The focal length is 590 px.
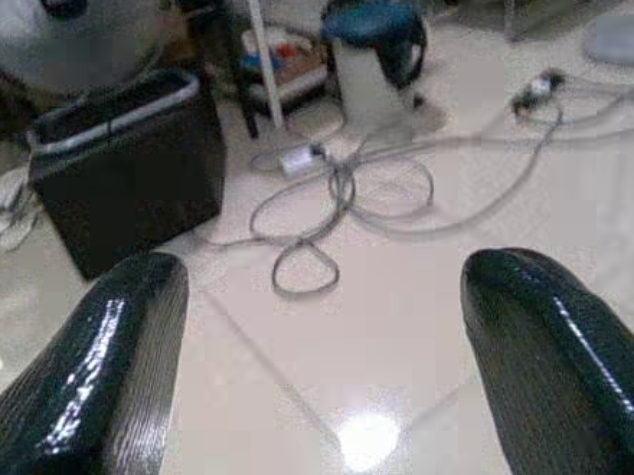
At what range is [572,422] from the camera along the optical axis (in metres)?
0.071

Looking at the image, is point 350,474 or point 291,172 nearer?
point 350,474

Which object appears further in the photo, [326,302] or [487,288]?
[326,302]

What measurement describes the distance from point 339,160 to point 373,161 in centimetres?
9.5

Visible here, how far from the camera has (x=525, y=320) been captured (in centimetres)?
8.1

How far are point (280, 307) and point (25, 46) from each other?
2.419 ft

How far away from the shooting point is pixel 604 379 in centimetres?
6.7

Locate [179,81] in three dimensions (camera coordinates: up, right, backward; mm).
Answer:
(366, -324, -1357)

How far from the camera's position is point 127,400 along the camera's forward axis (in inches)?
2.61

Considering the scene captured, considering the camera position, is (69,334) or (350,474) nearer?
(69,334)

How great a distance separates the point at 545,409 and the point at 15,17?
50.74 inches

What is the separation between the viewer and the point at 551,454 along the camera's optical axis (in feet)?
0.251

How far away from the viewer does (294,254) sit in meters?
1.324

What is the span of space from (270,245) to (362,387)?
1.481ft

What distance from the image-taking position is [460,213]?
1.335m

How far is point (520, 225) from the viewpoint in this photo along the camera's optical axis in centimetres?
127.5

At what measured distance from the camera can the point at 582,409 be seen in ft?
0.225

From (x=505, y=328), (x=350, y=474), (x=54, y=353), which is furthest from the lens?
(x=350, y=474)

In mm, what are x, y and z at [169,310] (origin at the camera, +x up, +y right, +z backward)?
(-11, -23, -90)

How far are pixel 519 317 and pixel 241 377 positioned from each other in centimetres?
104.1

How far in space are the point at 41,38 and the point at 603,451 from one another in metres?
1.296

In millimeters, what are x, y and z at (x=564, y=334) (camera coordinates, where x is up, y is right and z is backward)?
(-12, 30, -74)

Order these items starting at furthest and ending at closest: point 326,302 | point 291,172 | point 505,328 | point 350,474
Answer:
point 291,172, point 326,302, point 350,474, point 505,328
